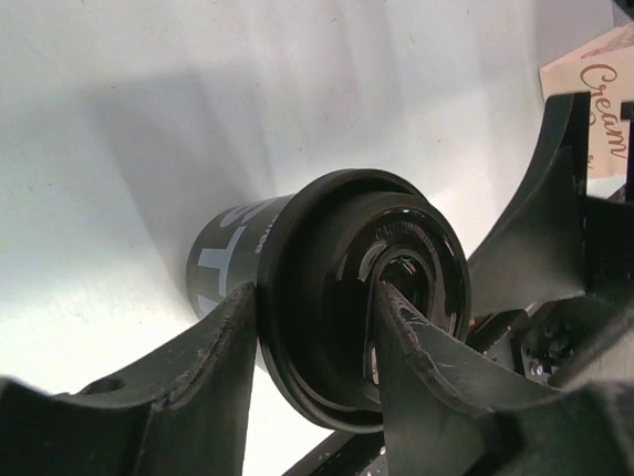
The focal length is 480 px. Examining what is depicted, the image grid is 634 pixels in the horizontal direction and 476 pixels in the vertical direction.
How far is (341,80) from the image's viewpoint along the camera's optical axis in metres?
0.28

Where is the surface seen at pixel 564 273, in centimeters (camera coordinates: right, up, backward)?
(12.0, -1.7, -22.8)

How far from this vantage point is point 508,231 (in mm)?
217

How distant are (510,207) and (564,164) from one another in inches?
1.20

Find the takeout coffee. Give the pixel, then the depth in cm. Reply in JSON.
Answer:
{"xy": [336, 248], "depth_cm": 13.6}

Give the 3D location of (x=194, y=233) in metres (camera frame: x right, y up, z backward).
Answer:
(-0.058, 0.002, -0.223)

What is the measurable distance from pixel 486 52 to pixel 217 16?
241 mm

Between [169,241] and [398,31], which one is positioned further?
[398,31]

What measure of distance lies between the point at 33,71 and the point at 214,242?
0.09m

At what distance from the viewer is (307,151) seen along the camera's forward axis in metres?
0.27

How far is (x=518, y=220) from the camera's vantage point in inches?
8.52

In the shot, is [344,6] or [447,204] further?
[447,204]

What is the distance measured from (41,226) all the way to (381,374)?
14.5cm

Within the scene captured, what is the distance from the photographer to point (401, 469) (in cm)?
9.1

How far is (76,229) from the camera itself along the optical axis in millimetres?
191

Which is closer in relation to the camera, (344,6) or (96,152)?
(96,152)

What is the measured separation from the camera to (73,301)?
19.1 centimetres

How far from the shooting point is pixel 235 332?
105mm
